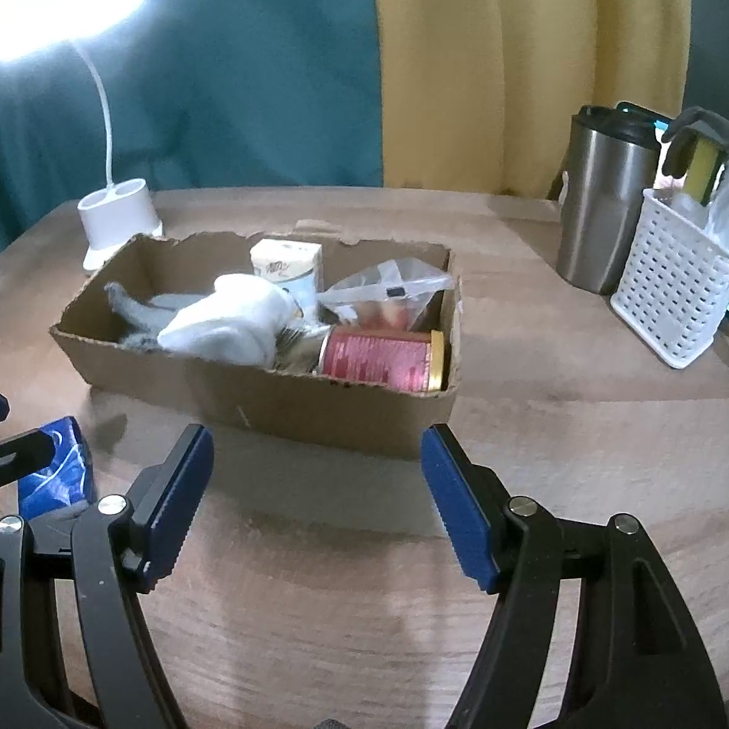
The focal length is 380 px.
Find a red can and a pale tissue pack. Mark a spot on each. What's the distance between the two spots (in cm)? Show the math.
Red can: at (399, 360), depth: about 18.6 cm
Pale tissue pack: at (292, 264), depth: about 24.9 cm
Offset in the image plane: about 8.1 cm
Depth offset = 24.9 - 18.6 = 6.3 cm
Total distance = sqrt(offset in the image plane^2 + depth offset^2) = sqrt(8.1^2 + 6.3^2) = 10.3 cm
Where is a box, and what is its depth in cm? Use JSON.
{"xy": [371, 419], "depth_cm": 18.1}
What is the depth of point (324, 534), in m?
0.179
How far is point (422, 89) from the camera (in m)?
0.384
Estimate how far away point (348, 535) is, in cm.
17.8
